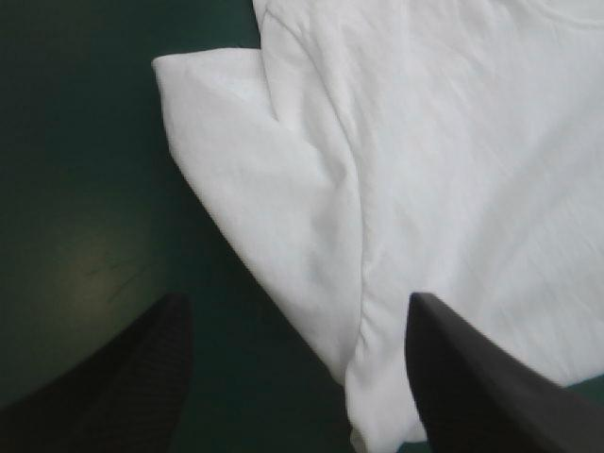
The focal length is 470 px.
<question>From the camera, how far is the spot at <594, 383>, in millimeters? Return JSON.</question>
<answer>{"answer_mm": 229}</answer>
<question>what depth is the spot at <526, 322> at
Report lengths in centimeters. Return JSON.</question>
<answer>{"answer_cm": 23.0}</answer>
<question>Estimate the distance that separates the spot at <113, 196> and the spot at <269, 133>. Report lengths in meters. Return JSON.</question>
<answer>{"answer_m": 0.084}</answer>
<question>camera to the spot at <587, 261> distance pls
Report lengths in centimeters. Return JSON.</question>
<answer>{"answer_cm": 23.3}</answer>
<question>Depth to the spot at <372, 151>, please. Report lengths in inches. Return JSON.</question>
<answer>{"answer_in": 9.2}</answer>
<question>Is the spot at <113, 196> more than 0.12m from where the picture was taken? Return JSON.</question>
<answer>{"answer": true}</answer>
